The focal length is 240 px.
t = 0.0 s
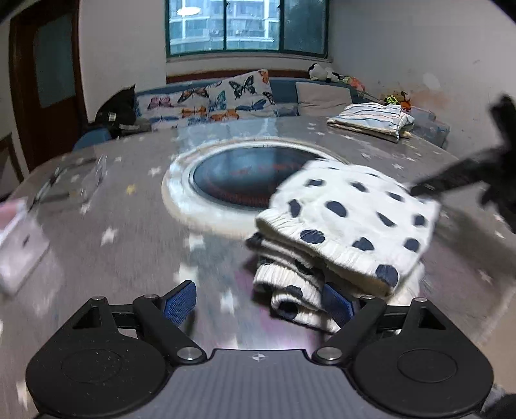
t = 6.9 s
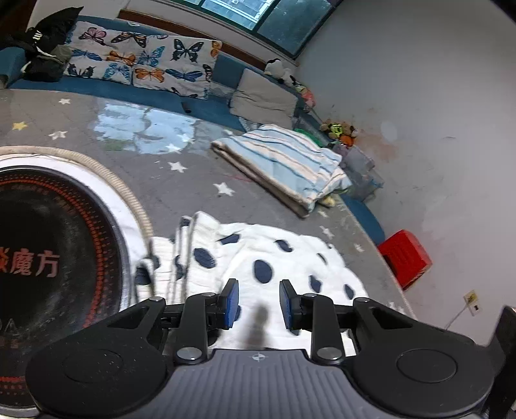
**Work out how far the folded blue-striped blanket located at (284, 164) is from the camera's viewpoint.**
38.3 cm.

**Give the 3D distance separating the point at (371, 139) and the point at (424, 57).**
92.6 cm.

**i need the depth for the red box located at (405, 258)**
117.7 cm.

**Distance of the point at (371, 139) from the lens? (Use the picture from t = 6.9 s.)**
167.6 cm.

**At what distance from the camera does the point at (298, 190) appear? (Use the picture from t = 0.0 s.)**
22.3 cm.

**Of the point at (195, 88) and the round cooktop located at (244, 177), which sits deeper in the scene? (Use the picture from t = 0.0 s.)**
The point at (195, 88).

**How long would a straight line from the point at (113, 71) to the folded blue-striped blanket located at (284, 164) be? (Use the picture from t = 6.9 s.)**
140.8 cm.

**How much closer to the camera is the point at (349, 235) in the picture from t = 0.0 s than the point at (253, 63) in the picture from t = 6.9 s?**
172.6 cm.

